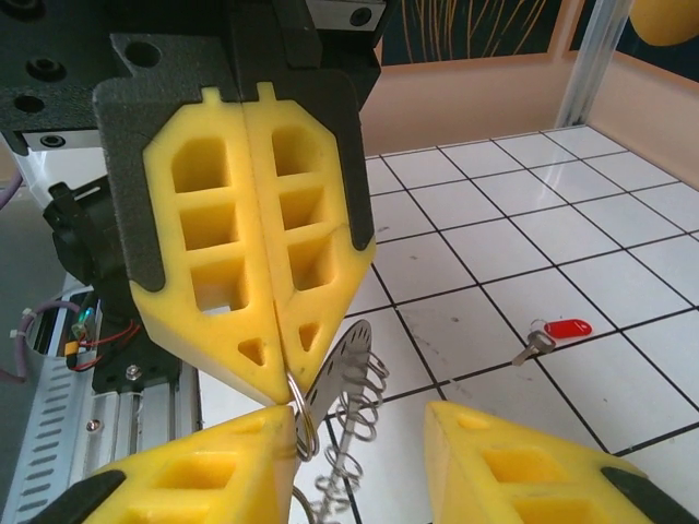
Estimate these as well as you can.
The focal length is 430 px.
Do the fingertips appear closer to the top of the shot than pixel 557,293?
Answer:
No
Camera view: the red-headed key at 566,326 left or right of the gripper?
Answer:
Right
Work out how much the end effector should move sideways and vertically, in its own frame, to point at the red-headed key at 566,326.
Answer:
Right: 211 millimeters; down: 169 millimeters
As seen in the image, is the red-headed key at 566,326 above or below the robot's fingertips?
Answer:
Above
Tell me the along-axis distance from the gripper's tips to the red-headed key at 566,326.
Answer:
284 millimeters
